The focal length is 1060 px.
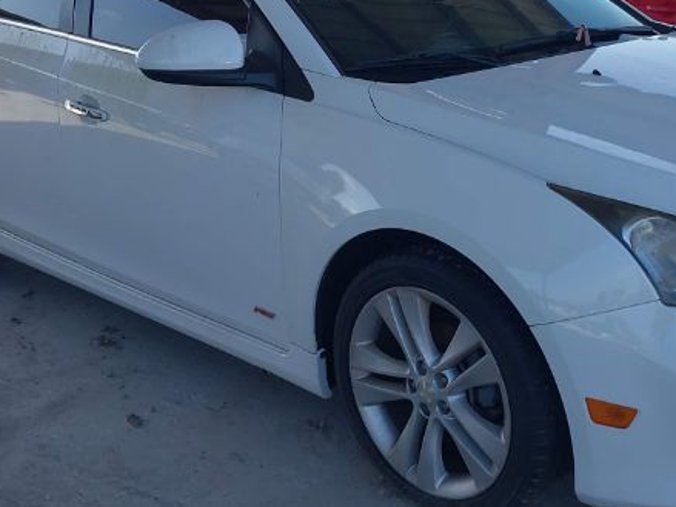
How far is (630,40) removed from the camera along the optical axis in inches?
137

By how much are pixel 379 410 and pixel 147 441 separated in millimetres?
839

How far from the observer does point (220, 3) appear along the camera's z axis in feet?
10.6

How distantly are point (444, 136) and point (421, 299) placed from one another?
1.39ft

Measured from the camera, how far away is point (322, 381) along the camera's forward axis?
309 centimetres

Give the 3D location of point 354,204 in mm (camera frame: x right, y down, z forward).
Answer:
(45, -128, 2752)

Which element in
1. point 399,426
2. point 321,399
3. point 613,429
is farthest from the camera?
point 321,399

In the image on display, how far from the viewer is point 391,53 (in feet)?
10.00

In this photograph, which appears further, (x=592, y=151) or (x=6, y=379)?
(x=6, y=379)

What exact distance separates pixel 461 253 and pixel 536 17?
1.29 m

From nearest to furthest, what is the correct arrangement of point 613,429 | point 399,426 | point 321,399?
point 613,429 < point 399,426 < point 321,399

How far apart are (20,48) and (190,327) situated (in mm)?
1271

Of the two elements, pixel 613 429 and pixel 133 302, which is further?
pixel 133 302

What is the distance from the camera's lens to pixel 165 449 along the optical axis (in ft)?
11.1

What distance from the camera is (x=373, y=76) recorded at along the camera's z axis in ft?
9.52

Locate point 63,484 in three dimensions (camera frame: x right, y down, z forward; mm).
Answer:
(-782, 661, 3215)

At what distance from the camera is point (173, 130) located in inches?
128

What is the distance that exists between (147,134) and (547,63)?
1.26 metres

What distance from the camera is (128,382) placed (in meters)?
3.82

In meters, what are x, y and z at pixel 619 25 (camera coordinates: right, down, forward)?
(1.00, -0.81, 3.64)

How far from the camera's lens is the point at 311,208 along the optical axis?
113 inches

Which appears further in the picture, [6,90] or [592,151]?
[6,90]

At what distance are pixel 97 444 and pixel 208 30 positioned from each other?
1346 millimetres
